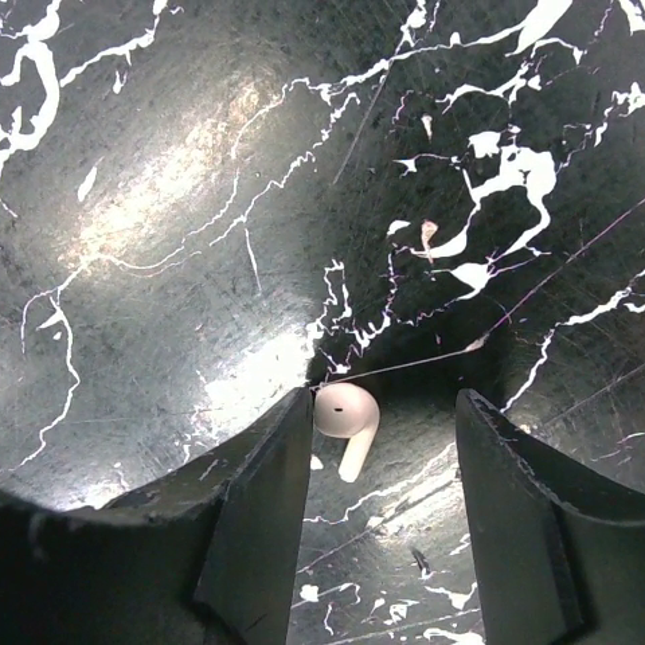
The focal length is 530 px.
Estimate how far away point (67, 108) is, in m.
0.138
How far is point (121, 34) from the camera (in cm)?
13.2
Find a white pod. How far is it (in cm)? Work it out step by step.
Pixel: (346, 409)
Edges: (321, 432), (375, 432)
Apparent size = 375 − 321 = 54 px
Real size ≈ 1.6 cm
Distance from the camera = focal length × real size ÷ apparent size = 530 × 1.6 ÷ 54 = 15.7 cm
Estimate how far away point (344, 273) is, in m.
0.145
